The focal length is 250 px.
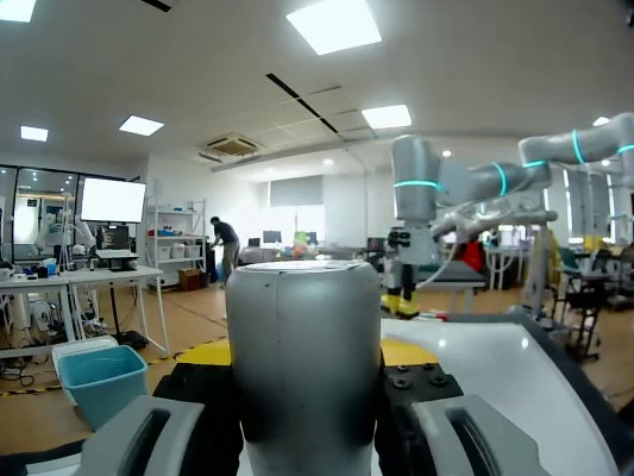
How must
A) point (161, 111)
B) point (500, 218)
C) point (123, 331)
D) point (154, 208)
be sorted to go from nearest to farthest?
1. point (500, 218)
2. point (123, 331)
3. point (161, 111)
4. point (154, 208)

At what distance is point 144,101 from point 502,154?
5639 millimetres

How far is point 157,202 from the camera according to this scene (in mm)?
3749

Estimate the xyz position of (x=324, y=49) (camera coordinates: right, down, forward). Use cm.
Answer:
(6.8, -160.3, 170.6)

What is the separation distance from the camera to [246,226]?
584.2 centimetres

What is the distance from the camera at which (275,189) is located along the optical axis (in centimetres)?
560.6

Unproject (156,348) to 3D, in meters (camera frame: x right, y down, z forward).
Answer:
(-1.433, 0.998, 1.769)

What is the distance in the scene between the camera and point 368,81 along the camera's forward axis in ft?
7.49

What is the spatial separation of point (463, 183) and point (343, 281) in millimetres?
582

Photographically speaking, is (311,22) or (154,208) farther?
(154,208)

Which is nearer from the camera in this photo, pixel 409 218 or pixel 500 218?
pixel 409 218

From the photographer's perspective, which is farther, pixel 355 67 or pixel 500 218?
pixel 355 67

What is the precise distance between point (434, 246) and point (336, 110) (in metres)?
2.98

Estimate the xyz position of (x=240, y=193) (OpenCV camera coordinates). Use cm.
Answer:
(-180.2, -105.5, 572.4)

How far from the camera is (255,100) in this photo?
2652mm

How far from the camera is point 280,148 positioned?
14.505 ft

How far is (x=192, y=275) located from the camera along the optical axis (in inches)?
163.17

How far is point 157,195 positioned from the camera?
408.7cm

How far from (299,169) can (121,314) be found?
13.900 feet

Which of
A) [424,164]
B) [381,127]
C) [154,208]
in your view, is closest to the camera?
[424,164]

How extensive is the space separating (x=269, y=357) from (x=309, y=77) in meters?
2.76

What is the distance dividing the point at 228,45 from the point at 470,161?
4483mm

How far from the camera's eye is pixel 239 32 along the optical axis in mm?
1469
